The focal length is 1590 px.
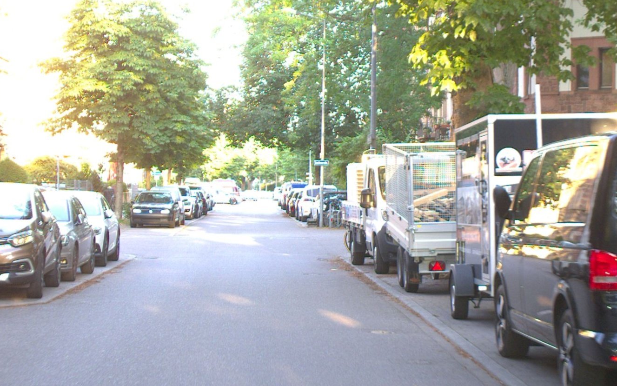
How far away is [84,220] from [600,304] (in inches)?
661

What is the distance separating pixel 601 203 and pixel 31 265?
11.3 metres

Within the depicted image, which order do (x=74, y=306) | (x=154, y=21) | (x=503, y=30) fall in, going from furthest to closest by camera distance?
(x=154, y=21) > (x=503, y=30) > (x=74, y=306)

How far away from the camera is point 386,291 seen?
24254 millimetres

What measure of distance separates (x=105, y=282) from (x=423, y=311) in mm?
7447

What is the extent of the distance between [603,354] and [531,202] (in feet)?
11.6

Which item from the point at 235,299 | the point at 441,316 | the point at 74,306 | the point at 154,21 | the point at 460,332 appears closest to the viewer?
the point at 460,332

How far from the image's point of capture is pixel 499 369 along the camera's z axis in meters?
13.8

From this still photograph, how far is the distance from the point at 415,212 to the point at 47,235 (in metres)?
5.40

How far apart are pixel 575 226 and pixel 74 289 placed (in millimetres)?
13494

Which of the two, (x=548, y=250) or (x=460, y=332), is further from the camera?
(x=460, y=332)

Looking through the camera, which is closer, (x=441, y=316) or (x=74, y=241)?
(x=441, y=316)

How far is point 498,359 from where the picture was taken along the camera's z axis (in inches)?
569

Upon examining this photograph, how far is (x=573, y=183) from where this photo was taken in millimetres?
12101

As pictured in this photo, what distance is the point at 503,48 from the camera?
26.3 metres

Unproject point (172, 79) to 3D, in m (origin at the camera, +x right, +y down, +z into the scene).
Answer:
(-5.66, -4.67, 66.17)

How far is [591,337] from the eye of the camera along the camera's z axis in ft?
36.0

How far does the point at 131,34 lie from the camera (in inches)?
2501

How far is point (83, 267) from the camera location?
84.4 ft

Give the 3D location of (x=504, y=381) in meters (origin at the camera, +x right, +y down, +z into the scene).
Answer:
(1.60, 1.54, 13.08)

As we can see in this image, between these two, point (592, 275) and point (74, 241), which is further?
point (74, 241)

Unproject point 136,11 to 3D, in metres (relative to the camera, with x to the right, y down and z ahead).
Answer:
(-6.89, -7.20, 63.57)

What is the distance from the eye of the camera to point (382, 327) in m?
17.7
